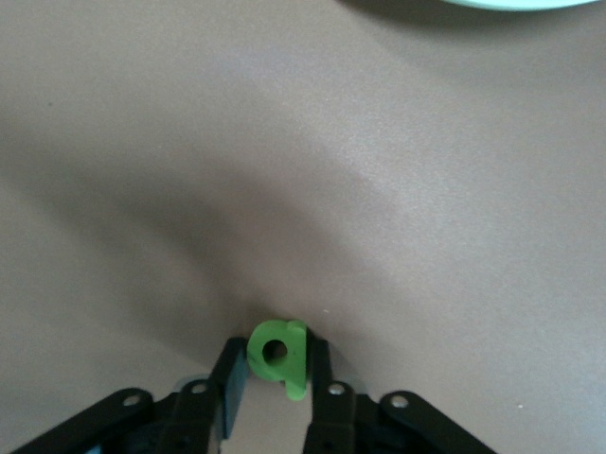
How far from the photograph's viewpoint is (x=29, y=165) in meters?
0.14

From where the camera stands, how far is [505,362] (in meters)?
0.16

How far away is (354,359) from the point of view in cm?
15.9

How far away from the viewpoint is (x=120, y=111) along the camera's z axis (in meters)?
0.14

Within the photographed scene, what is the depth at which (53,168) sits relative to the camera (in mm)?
144

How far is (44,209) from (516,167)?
0.630 feet

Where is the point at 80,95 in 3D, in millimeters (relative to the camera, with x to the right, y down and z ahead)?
(-87, -52, 140)

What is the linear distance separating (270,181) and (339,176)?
2.8 centimetres

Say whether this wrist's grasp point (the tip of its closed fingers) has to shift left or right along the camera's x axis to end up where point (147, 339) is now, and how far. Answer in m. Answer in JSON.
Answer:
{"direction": "left", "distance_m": 0.057}

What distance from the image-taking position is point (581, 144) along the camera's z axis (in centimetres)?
14.8

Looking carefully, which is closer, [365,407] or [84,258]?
[365,407]

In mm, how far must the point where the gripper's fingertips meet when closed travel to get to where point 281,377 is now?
17

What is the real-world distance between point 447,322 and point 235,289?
9.2cm

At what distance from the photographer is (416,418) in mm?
102

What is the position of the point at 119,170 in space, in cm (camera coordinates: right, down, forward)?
(-7.4, -2.3, 14.5)

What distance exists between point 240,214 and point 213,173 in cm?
1.9

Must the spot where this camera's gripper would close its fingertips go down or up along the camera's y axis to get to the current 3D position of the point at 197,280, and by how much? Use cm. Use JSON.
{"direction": "up", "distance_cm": 3.8}

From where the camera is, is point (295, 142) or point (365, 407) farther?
point (295, 142)

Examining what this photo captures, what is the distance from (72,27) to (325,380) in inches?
6.27

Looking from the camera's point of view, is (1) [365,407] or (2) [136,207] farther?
(2) [136,207]

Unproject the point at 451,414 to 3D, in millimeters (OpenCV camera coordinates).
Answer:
(66, 84, 164)

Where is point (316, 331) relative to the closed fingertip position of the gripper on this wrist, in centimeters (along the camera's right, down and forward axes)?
(1.6, -1.6, -0.7)

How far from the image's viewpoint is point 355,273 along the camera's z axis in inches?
6.04

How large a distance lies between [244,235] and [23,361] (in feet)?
0.36

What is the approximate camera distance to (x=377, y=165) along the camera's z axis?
14.7 cm
